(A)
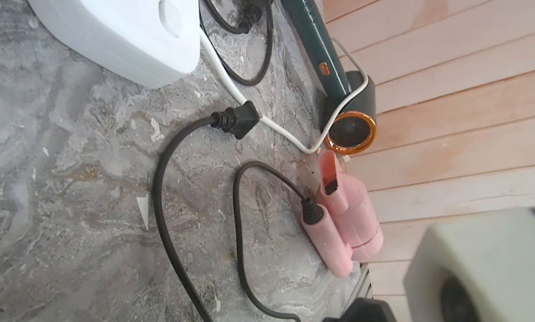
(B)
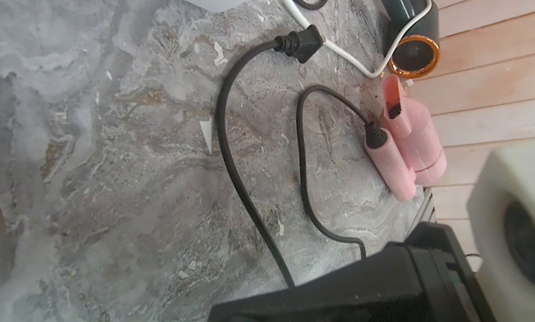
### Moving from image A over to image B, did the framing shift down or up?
down

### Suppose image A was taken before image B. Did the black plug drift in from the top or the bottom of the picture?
the bottom

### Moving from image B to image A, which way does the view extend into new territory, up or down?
up

